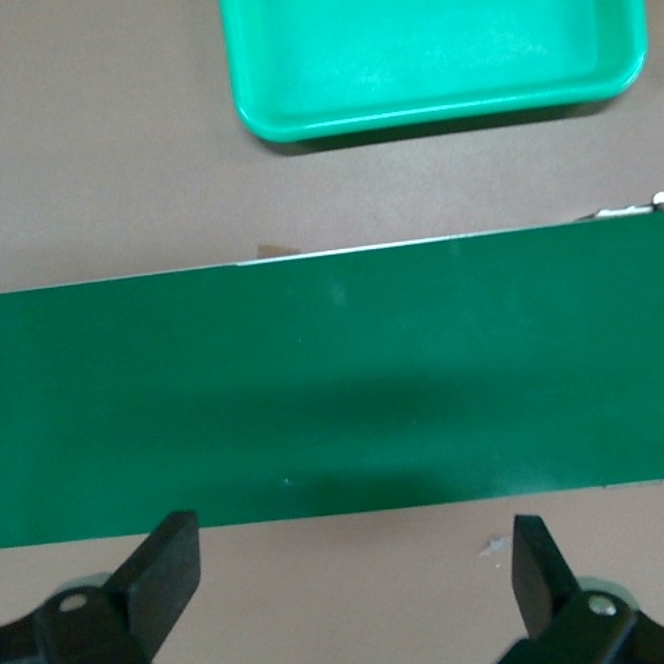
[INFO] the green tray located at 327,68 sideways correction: Left by 0.032 m.
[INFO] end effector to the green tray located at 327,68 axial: 0.210 m.
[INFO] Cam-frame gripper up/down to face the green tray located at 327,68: Up.
